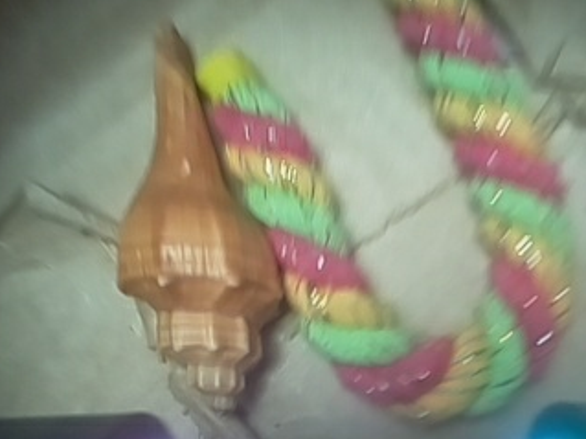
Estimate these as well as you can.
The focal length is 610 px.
Find the depth of pixel x=175, y=164. Use inches. -> Maybe 5.3 inches.
What's the depth to pixel x=493, y=155 (inches)? -> Close to 5.4 inches.
What depth would a depth sensor at the camera report for pixel x=388, y=375 (inches)? -> I'd say 5.1 inches.
